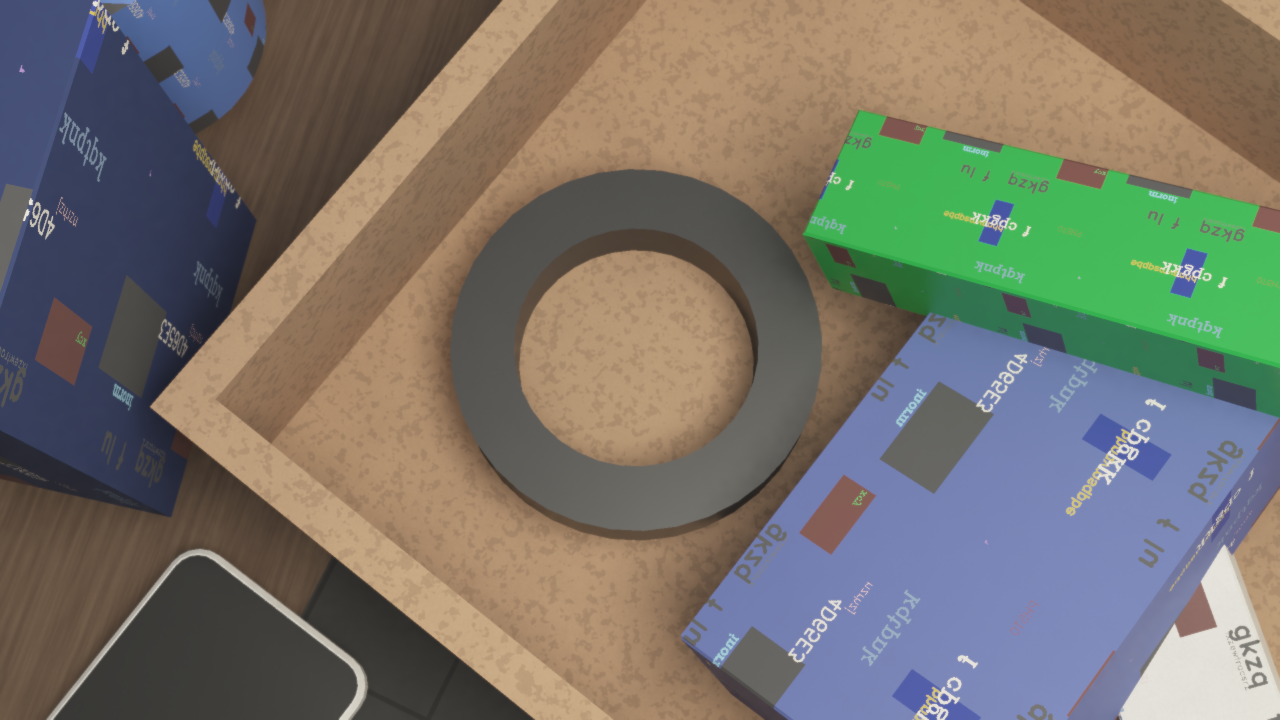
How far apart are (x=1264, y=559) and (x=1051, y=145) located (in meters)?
0.151

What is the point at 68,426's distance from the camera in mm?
441

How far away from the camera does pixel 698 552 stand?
1.771 feet

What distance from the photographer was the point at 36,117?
1.295 feet

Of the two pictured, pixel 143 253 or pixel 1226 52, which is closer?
pixel 143 253

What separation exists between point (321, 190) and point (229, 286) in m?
0.046

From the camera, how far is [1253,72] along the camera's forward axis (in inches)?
20.65

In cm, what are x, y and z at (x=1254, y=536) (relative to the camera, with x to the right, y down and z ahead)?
(19.5, 5.6, 54.1)

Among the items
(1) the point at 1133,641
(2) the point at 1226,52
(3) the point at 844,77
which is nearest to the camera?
(1) the point at 1133,641

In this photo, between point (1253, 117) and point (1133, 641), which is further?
point (1253, 117)

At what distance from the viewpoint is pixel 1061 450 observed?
0.469m

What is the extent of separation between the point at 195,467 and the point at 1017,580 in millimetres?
262

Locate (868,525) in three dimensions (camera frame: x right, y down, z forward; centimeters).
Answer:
(6.4, 4.6, 47.6)

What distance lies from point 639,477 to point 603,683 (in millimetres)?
66

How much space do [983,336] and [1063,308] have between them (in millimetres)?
42

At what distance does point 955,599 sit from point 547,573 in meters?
0.139

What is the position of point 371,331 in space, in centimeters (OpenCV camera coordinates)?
(-8.7, -0.9, 55.6)

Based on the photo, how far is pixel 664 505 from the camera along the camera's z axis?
0.519 meters

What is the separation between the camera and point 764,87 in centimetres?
57.5

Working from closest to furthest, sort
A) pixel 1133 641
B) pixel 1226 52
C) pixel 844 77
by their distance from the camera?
pixel 1133 641
pixel 1226 52
pixel 844 77

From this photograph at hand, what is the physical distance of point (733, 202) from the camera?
1.775 ft

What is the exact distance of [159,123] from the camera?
1.506 feet
